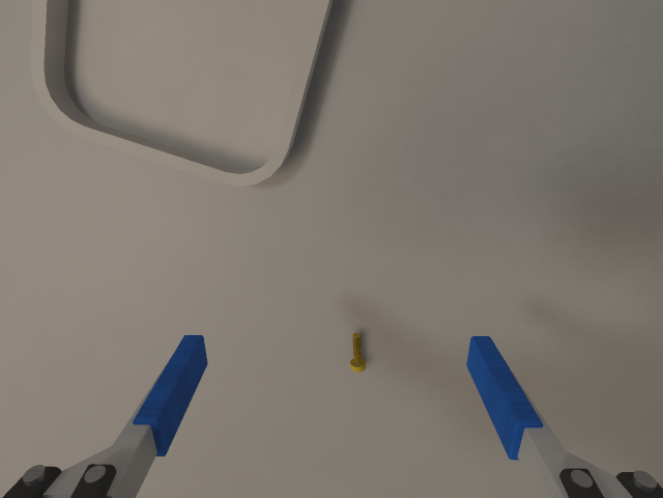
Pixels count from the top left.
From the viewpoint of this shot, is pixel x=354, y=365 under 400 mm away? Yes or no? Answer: yes
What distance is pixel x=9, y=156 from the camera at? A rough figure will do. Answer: 245 mm
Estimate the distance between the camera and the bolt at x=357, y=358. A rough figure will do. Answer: 281 mm
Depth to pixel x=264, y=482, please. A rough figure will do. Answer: 341 mm
